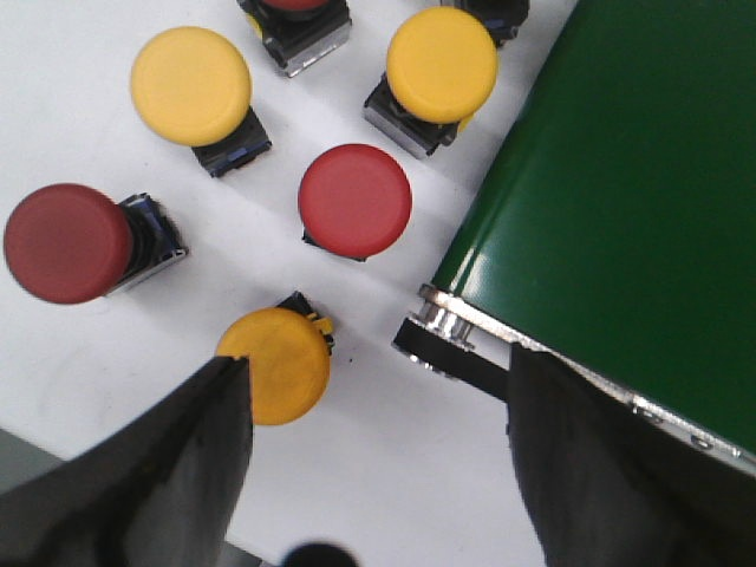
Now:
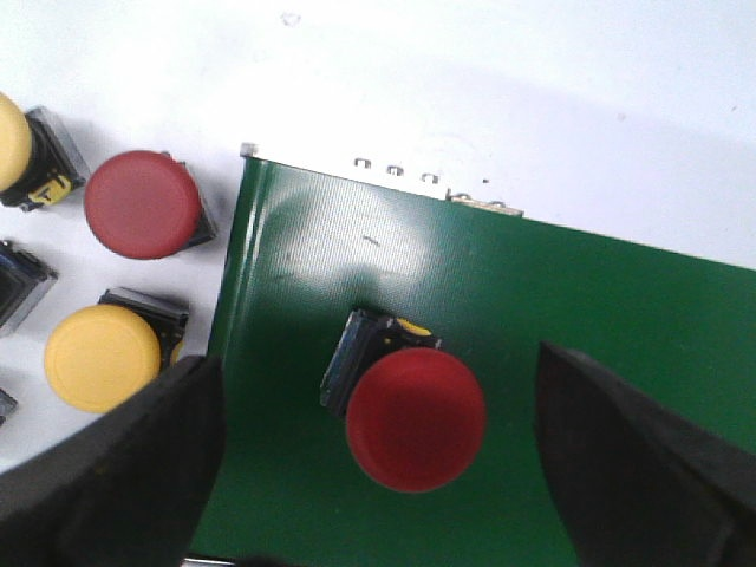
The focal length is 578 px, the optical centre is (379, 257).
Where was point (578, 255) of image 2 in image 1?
out of view
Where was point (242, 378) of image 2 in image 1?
[565, 135]
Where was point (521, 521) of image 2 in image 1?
out of view
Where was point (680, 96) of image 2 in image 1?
out of view
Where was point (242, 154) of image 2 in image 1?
out of view
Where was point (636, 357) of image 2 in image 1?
out of view
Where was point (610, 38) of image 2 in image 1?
out of view
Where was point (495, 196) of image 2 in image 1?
out of view
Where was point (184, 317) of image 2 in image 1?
hidden
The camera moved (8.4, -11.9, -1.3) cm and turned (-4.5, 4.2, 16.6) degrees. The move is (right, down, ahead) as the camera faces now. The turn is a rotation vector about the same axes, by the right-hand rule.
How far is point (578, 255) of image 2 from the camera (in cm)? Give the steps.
Match in image 1: out of view, so can't triangulate
Estimated depth ≈ 23.8 cm
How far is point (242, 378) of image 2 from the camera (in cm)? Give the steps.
Match in image 1: (565, 135)
Lens distortion: small
Without the rotation = (565, 135) rotated by (4.5, -4.2, -16.6) degrees = (475, 47)
Disparity in y = 47 - 378 = -331 px
Pixels from centre = 47 - 257 = -210 px
Depth = (focal length × move down - pixels from centre × move ahead) / disparity = (578 × (-11.9) - (-210) × (-1.3)) / (-331) = (-6878.2 - 273) / (-331) = -7151.2 / (-331) = 21.6 cm
